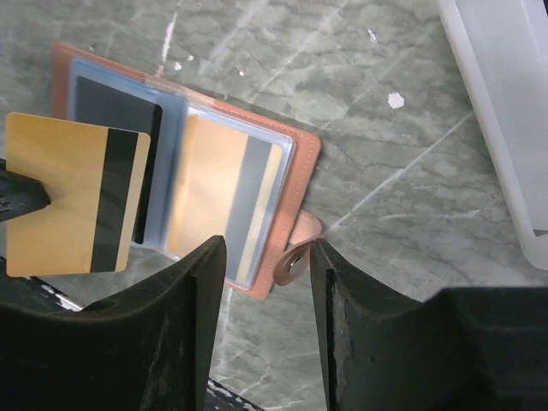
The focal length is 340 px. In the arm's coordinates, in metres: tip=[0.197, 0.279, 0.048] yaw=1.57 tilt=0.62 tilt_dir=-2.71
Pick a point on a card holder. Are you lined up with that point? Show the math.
Card holder: at (288, 224)
Where the gripper would land, going straight down: (292, 216)
Gap right in the image ≈ -0.002 m
Gap up in the image ≈ -0.006 m
Image right, in the arm's axes = (cos(yaw), sin(yaw)) = (cos(1.57), sin(1.57)) = (0.001, 1.000)
Image up, in the arm's axes = (-sin(yaw), cos(yaw)) = (-1.000, 0.001)
Move = gap right · image right + gap up · image up = -0.002 · (0.001, 1.000) + (-0.006) · (-1.000, 0.001) = (0.006, -0.002) m
Target = tip + move = (0.197, 0.279) + (0.006, -0.002) = (0.203, 0.277) m
Length of the move = √(0.006² + (-0.002)²) = 0.006 m
Lined up (within 0.02 m)? 0.006 < 0.02, so yes
